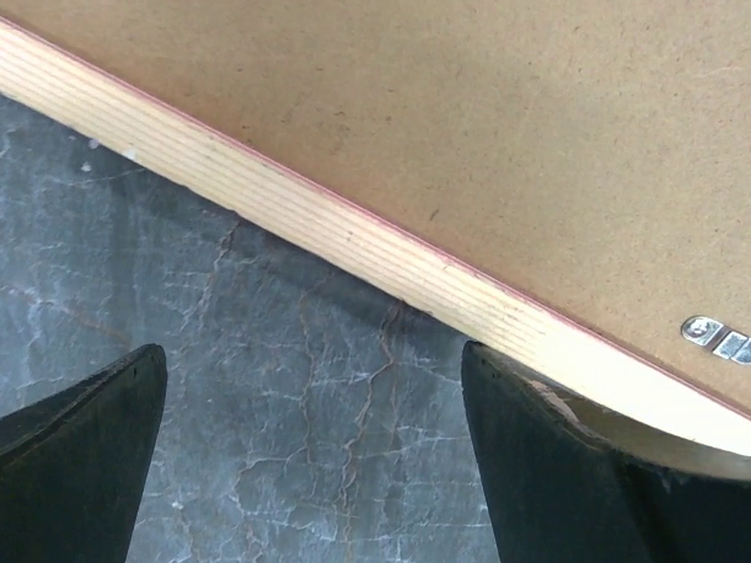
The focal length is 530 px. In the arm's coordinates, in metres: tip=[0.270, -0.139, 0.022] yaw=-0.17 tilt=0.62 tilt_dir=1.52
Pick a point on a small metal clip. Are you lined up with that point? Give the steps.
Small metal clip: at (731, 344)
Spot straight below the gripper: (315, 337)
Error right in the image ~ 0.117 m
Error up in the image ~ 0.002 m
Image right, in the arm's axes = (cos(yaw), sin(yaw)) = (cos(-0.17), sin(-0.17)) = (0.986, -0.169)
Image up, in the arm's axes = (-sin(yaw), cos(yaw)) = (0.169, 0.986)
Move = error right * image right + error up * image up = 0.117 * (0.986, -0.169) + 0.002 * (0.169, 0.986) = (0.116, -0.018) m
New position = tip + move = (0.270, -0.139) + (0.116, -0.018) = (0.386, -0.157) m
Length of the move = sqrt(0.116**2 + (-0.018)**2) = 0.117 m
Lined up (within 0.02 m)? 0.117 >= 0.02, so no
